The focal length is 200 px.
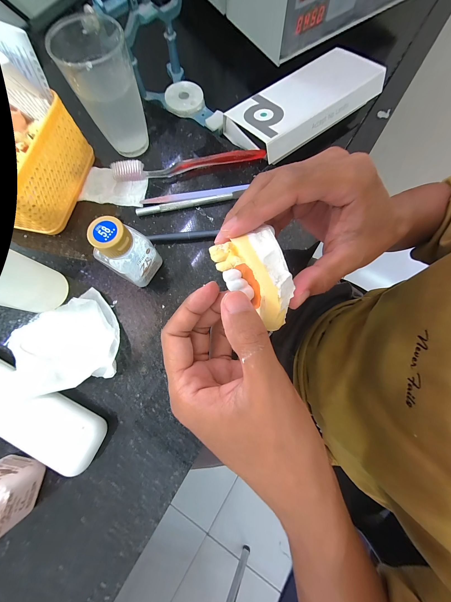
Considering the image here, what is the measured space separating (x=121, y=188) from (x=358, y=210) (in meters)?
0.260

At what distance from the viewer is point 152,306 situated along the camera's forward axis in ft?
0.724

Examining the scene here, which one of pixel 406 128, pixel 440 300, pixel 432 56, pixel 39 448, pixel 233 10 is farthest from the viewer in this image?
pixel 406 128

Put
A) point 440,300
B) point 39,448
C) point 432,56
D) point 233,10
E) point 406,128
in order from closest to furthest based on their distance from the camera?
point 39,448 < point 440,300 < point 233,10 < point 432,56 < point 406,128

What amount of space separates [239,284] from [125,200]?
0.707 feet

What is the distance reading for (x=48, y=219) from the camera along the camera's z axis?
0.219 meters

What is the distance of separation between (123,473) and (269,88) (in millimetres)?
486

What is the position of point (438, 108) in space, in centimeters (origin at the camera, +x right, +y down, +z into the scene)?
(61.7, -55.7, 58.8)

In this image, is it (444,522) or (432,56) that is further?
(432,56)

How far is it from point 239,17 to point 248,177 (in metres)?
0.266

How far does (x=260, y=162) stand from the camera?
0.868ft

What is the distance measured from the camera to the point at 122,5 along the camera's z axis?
229 millimetres

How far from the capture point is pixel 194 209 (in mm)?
249

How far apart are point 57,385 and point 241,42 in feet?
1.753

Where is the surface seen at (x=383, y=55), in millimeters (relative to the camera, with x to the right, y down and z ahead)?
(329, -510, 422)

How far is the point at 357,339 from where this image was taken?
0.323 metres

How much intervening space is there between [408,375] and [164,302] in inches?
9.97

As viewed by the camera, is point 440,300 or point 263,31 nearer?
point 440,300

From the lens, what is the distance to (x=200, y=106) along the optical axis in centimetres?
29.4

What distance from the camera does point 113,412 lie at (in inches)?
7.72

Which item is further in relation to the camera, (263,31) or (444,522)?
(263,31)

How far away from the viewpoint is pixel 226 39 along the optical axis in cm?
33.9

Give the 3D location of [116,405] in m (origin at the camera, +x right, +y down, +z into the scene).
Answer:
(-0.106, 0.101, 0.197)
